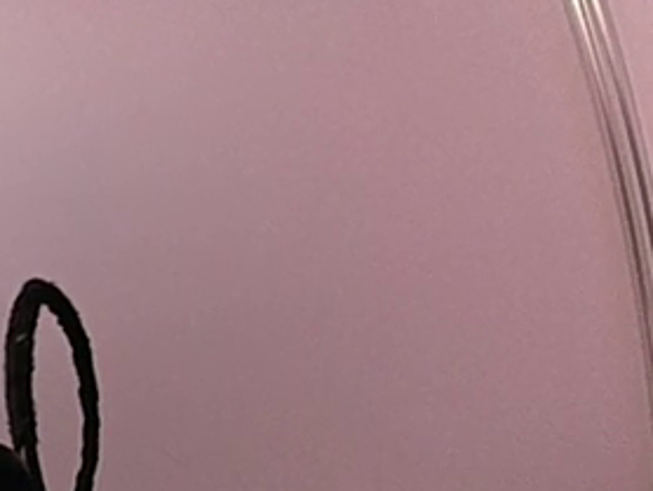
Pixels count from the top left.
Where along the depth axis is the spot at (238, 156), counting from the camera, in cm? 65.4 centimetres.
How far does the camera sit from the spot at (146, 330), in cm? 62.4 centimetres.
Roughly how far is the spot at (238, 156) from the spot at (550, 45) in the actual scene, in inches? 13.6 inches.
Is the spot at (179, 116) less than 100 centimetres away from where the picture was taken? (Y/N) Y.
